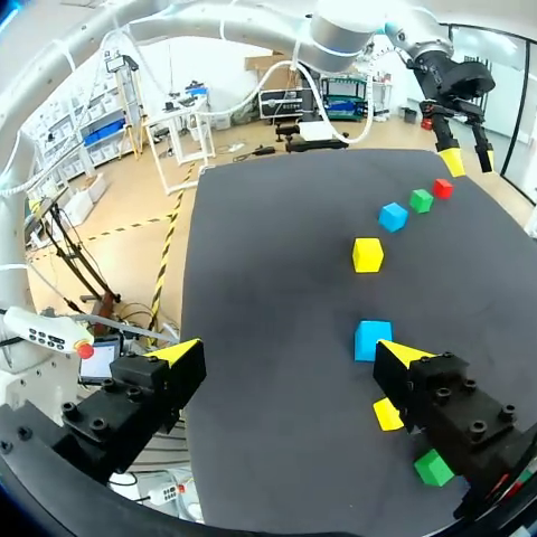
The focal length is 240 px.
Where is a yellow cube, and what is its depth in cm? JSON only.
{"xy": [366, 248], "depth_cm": 27.4}
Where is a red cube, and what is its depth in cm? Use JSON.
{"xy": [443, 189], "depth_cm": 39.5}
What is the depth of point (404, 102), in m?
3.678
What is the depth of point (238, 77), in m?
2.876
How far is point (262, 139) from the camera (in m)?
2.744
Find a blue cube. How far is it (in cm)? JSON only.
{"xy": [394, 217], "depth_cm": 32.3}
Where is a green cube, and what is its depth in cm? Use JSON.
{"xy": [421, 200], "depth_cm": 36.0}
